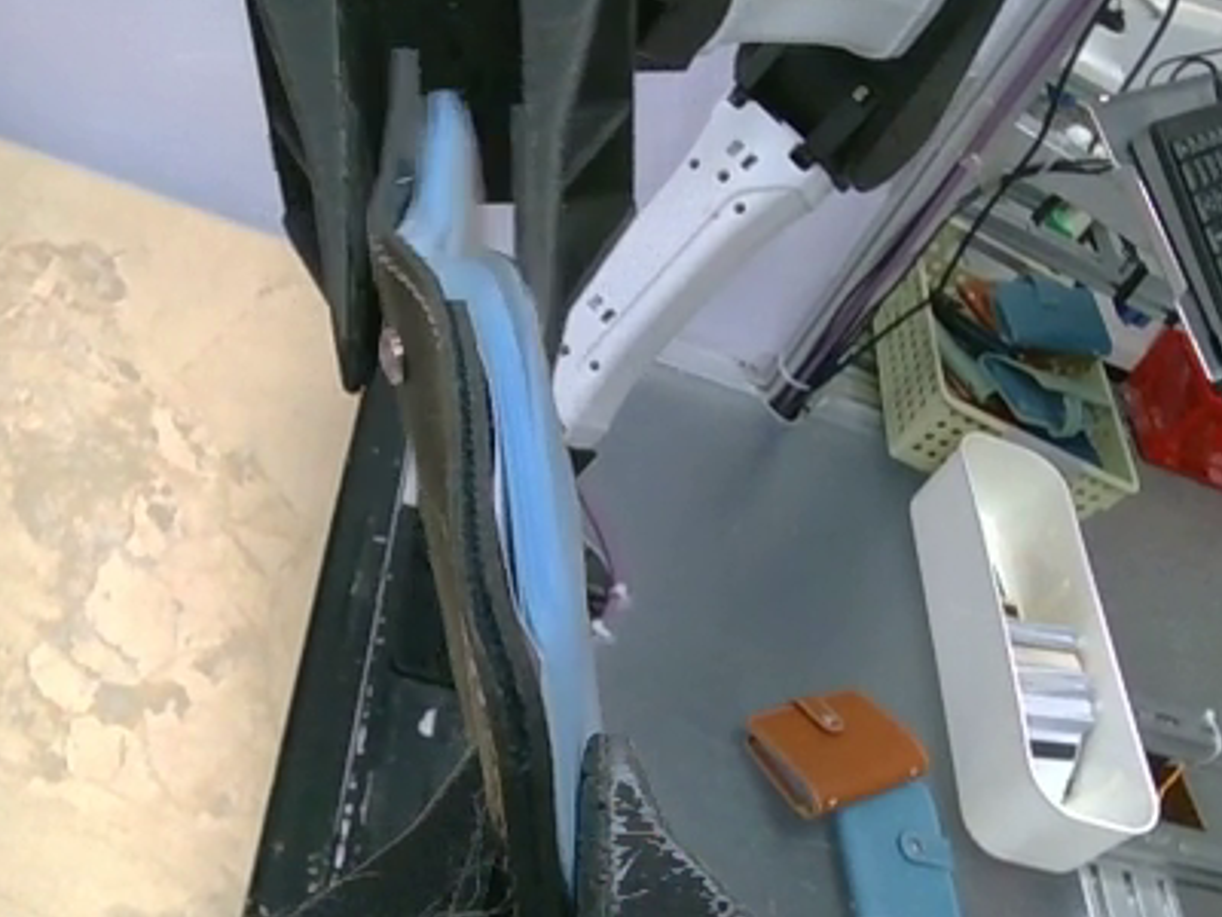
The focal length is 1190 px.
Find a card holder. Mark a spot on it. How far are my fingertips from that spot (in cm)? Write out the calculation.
Where the fingertips would meet: at (560, 761), depth: about 14.8 cm
Card holder: at (832, 750), depth: about 75.6 cm
Ahead = object depth - fingertip depth = 75.6 - 14.8 = 60.8 cm
Right of the fingertips: about 13.9 cm
Down from the fingertips: about 9.6 cm
Total distance = sqrt(ahead^2 + right^2 + down^2) = sqrt(60.8^2 + 13.9^2 + 9.6^2) = 63.1 cm
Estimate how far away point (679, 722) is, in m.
0.75
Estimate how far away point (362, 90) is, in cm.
20.8
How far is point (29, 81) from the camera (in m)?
0.82
